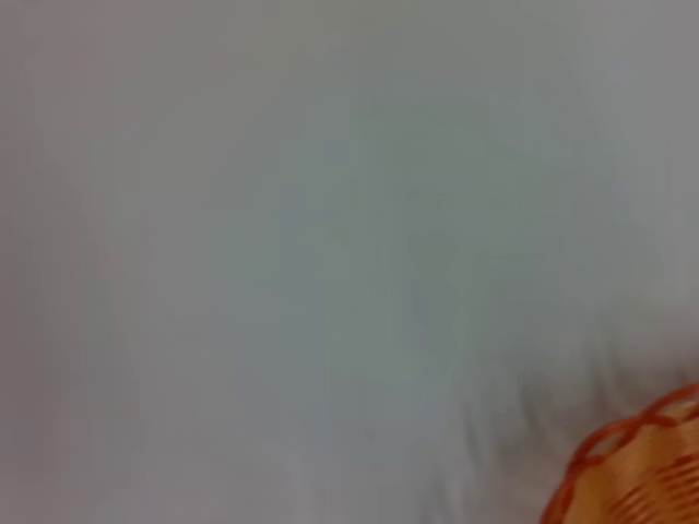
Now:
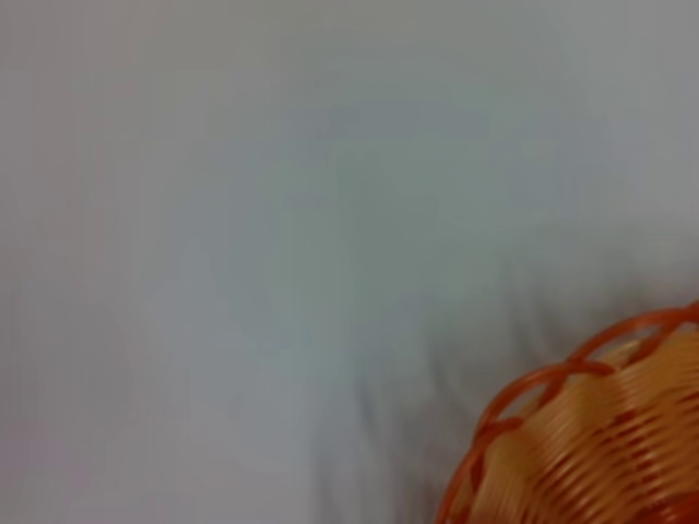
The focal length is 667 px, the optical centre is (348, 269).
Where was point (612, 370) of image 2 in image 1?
[675, 423]
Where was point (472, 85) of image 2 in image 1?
[565, 184]
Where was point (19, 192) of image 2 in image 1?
[201, 249]
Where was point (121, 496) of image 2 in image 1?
[272, 491]
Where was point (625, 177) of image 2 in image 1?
[689, 267]
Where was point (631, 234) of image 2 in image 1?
[692, 313]
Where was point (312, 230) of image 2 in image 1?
[430, 292]
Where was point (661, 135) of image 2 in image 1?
out of view
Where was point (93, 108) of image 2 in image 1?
[262, 186]
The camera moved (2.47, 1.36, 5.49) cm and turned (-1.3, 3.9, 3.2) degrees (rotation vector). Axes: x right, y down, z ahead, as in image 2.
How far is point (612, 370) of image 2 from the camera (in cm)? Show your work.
Match in image 1: (675, 423)
Lens distortion: small
Corrected for the turn = (675, 423) rotated by (1.3, -3.9, -3.2) degrees = (626, 386)
Shift in y = 386 - 370 = 16 px
Pixels from centre = 386 - 269 = 117 px
Depth = (focal length × move down - pixels from centre × move ahead) / shift = (667 × 1.36 - 117 × 5.49) / 16 = (907.12 - 642.33) / 16 = 264.79 / 16 = 16.5 cm
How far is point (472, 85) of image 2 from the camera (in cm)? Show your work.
Match in image 1: (565, 184)
Lens distortion: small
Corrected for the turn = (565, 184) rotated by (1.3, -3.9, -3.2) degrees = (511, 160)
Shift in y = 160 - 85 = 75 px
Pixels from centre = 160 - 269 = -109 px
Depth = (focal length × move down - pixels from centre × move ahead) / shift = (667 × 1.36 - (-109) × 5.49) / 75 = (907.12 - (-598.41)) / 75 = 1505.53 / 75 = 20.1 cm
